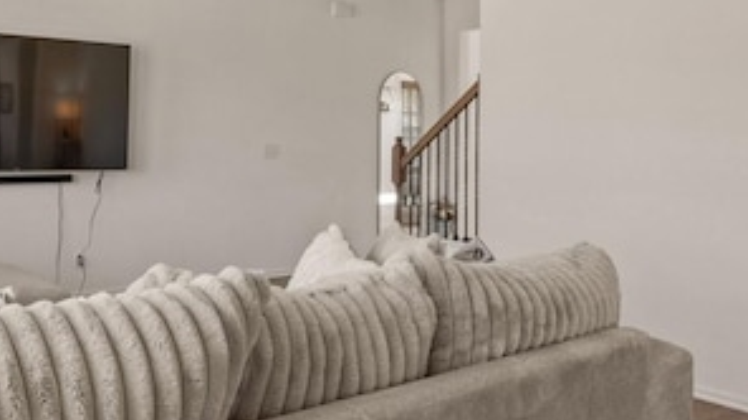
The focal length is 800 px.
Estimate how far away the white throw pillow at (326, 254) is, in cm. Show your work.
Edges: (286, 289), (343, 232)
Actual span ≈ 22.1 cm
Span in the image = √((343 - 286)² + (289 - 232)²) = 81 px
Depth = focal length × actual span / span in the image = 800 × 22.1 / 81 = 218.3 cm
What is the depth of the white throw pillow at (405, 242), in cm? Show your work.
Edges: (367, 256), (443, 241)
Actual span ≈ 22.6 cm
Span in the image = √((443 - 367)² + (256 - 241)²) = 77 px
Depth = focal length × actual span / span in the image = 800 × 22.6 / 77 = 234.8 cm
